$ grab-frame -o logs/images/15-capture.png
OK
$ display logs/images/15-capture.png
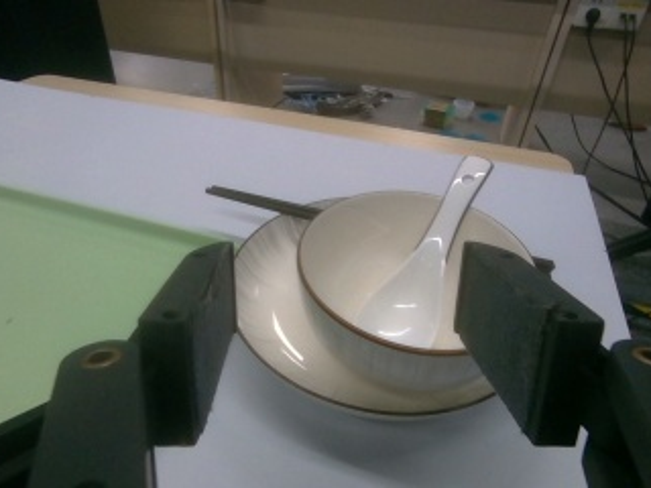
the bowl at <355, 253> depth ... 24.4 centimetres
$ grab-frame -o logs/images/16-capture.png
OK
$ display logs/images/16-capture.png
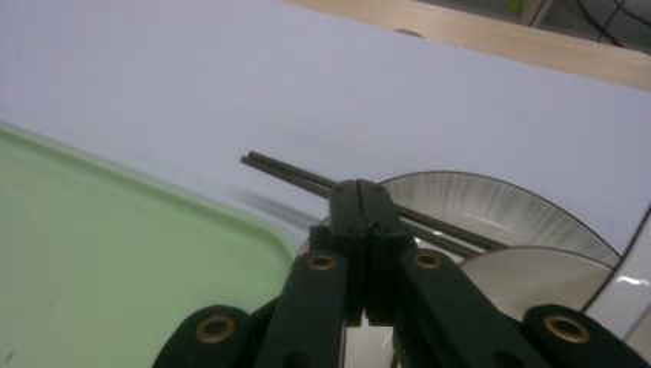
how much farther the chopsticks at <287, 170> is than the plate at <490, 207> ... 2.9 centimetres
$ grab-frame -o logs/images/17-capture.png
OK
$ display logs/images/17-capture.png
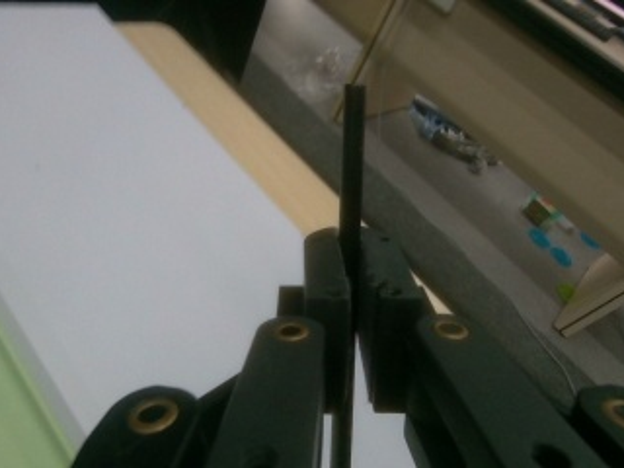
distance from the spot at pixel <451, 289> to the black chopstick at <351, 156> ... 127.9 centimetres
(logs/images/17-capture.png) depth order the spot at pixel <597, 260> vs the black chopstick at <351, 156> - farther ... The spot at pixel <597, 260>
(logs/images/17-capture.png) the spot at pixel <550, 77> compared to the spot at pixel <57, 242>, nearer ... The spot at pixel <57, 242>
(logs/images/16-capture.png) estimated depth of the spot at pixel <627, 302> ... 10.4 centimetres
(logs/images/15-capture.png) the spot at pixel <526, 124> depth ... 146.1 centimetres
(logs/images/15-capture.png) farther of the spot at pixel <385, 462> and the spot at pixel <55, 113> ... The spot at pixel <55, 113>
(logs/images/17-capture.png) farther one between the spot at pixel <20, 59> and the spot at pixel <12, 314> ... The spot at pixel <20, 59>
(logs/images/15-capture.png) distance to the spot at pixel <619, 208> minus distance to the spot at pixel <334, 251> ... 129.7 centimetres
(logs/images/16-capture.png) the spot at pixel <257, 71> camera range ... 26.5 centimetres
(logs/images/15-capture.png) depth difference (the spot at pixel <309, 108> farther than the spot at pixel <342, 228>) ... 178.2 centimetres
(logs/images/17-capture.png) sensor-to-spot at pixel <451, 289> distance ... 129.4 centimetres
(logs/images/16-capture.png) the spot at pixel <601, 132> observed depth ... 23.1 centimetres
